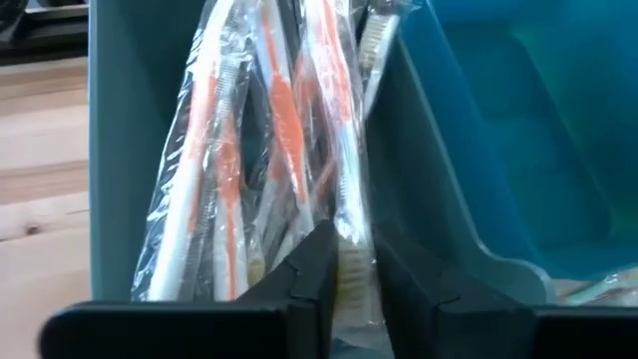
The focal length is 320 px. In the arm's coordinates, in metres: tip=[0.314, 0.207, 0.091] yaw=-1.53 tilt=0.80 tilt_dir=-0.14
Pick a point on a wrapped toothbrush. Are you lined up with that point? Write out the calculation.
Wrapped toothbrush: pixel (348, 261)
Going straight down, the gripper lands at: (350, 238)
Error right in the picture ≈ -0.004 m
Error up in the picture ≈ -0.011 m
Picture right, in the arm's axes = (cos(yaw), sin(yaw)) = (cos(-1.53), sin(-1.53)) = (0.041, -0.999)
Picture up, in the arm's axes = (-sin(yaw), cos(yaw)) = (0.999, 0.041)
Move = error right × picture right + error up × picture up = -0.004 × (0.041, -0.999) + (-0.011) × (0.999, 0.041) = (-0.011, 0.004) m
Goal = tip + move = (0.314, 0.207) + (-0.011, 0.004) = (0.303, 0.211) m
Length of the move = √((-0.011)² + 0.004²) = 0.012 m
Lined up (within 0.02 m)? 0.012 < 0.02, so yes
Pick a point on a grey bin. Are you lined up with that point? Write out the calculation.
Grey bin: pixel (121, 150)
Going straight down, the gripper lands at: (350, 238)
Error right in the picture ≈ -0.085 m
Error up in the picture ≈ 0.034 m
Picture right, in the arm's axes = (cos(yaw), sin(yaw)) = (cos(-1.53), sin(-1.53)) = (0.041, -0.999)
Picture up, in the arm's axes = (-sin(yaw), cos(yaw)) = (0.999, 0.041)
Move = error right × picture right + error up × picture up = -0.085 × (0.041, -0.999) + 0.034 × (0.999, 0.041) = (0.030, 0.086) m
Goal = tip + move = (0.314, 0.207) + (0.030, 0.086) = (0.344, 0.293) m
Length of the move = √(0.030² + 0.086²) = 0.091 m
Lined up (within 0.02 m)? 0.091 ≥ 0.02, so no
